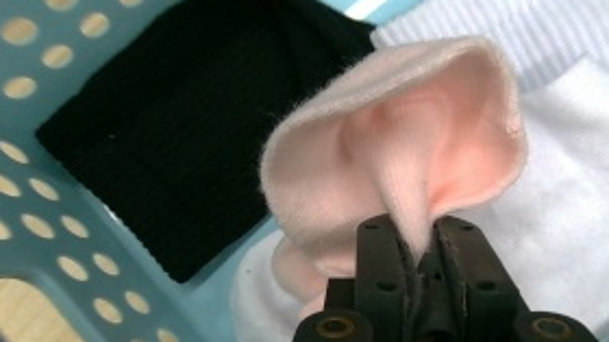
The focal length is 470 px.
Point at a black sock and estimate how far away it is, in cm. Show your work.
Position in the image: (185, 155)
Opposite edges: (113, 210), (322, 4)
Apparent size = √((322 − 113)² + (210 − 4)²) = 293 px
Physical size ≈ 9.4 cm
Depth = focal length × physical size / apparent size = 470 × 9.4 / 293 = 15.1 cm
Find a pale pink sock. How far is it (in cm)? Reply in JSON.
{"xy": [403, 155], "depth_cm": 10.9}
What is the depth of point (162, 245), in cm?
15.3
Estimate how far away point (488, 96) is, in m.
0.105
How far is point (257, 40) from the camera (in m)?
0.156
